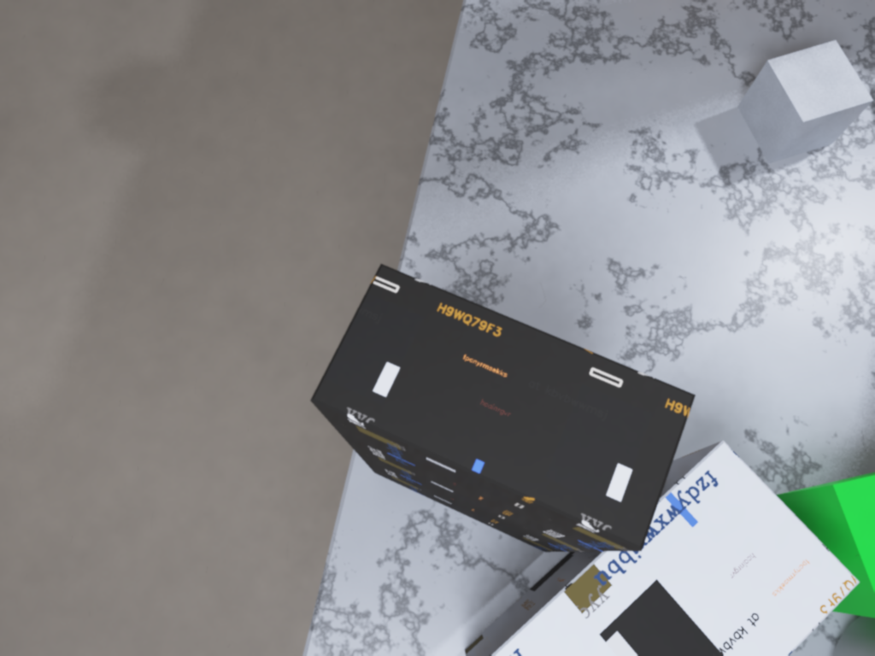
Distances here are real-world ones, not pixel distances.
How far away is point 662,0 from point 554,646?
1.184 ft

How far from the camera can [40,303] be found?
1096 mm

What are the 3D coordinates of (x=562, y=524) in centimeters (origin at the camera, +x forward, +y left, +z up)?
(17.9, -3.2, -5.0)

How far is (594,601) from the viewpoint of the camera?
0.243m

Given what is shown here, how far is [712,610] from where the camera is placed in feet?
0.793

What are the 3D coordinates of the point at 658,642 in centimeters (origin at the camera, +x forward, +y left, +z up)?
(23.9, -7.6, -10.8)

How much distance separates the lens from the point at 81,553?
979 mm

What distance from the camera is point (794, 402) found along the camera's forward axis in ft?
1.102

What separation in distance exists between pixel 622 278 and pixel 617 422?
202 millimetres

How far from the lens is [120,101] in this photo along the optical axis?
121.1 cm

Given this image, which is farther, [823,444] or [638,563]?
[823,444]

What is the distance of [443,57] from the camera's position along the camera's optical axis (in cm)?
123.2

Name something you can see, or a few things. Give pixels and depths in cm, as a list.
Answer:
- cube (803, 101): 34.3 cm

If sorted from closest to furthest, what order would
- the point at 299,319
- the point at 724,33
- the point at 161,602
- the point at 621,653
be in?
the point at 621,653 → the point at 724,33 → the point at 161,602 → the point at 299,319

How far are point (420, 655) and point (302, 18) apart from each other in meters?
1.214

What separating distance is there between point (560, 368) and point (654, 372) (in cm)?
18.6

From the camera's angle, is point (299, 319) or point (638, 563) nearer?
point (638, 563)

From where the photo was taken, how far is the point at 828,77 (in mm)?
348
